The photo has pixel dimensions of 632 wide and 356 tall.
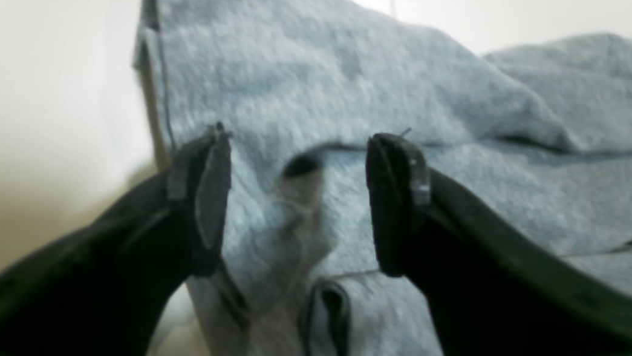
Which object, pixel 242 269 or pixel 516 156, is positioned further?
pixel 516 156

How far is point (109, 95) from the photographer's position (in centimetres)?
13.0

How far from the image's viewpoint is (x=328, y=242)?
0.138 m

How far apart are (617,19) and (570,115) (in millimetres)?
129

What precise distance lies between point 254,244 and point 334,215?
0.035m

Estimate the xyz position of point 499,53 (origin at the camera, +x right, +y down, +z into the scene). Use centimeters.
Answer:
(11.7, -8.0, 21.6)

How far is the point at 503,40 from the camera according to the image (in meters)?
0.222

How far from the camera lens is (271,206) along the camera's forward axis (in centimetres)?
13.4

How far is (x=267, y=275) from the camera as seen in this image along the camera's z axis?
131 millimetres

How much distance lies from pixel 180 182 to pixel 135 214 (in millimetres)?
13

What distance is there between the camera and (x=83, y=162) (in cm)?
12.4

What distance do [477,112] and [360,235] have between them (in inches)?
3.63

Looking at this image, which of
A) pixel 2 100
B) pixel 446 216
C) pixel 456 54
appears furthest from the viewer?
pixel 456 54

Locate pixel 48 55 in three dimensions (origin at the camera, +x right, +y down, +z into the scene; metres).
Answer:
(-0.105, -0.048, 0.124)

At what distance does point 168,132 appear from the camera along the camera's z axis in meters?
0.121

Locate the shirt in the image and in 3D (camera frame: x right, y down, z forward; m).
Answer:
(331,80), at (0.006, -0.040, 0.137)

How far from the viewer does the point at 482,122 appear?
0.589ft
